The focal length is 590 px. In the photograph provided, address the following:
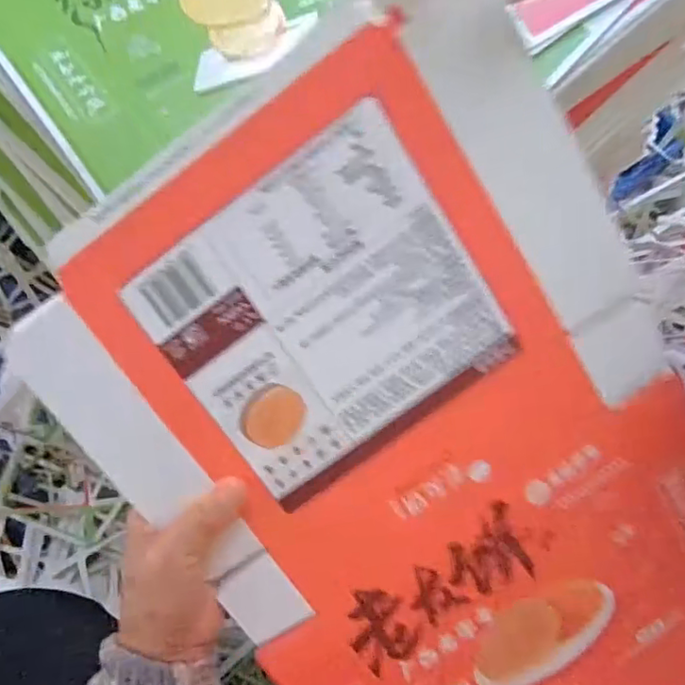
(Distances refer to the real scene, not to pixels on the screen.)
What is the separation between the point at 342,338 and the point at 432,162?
3.75 inches

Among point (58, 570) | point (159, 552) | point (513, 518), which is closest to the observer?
point (159, 552)

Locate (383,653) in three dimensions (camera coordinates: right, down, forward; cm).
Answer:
(2.6, 19.2, 33.0)

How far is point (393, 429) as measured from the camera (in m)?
0.326

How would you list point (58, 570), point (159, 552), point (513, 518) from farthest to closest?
point (58, 570) → point (513, 518) → point (159, 552)

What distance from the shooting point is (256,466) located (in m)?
0.319

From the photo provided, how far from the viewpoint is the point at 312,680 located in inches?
12.85

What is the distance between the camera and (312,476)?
32.2 centimetres

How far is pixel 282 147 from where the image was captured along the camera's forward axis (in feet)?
1.053

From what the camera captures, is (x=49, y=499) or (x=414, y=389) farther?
(x=49, y=499)

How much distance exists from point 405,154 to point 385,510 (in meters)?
0.184

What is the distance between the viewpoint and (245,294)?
0.319 metres

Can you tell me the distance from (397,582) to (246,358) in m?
0.155

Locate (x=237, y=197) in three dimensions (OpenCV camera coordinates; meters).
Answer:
(-0.052, -0.065, 0.320)

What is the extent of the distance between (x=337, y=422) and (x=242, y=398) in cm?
5.2

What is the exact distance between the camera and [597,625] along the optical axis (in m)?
0.358

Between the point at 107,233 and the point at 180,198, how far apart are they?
0.040m

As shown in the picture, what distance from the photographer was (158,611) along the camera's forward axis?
30.2cm

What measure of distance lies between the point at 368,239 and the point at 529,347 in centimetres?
10.4

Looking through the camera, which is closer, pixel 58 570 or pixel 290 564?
pixel 290 564

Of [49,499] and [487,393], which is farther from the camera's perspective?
[49,499]

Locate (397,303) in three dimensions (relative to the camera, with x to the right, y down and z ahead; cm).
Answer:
(2.9, -1.5, 32.5)

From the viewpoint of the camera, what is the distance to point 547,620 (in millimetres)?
350
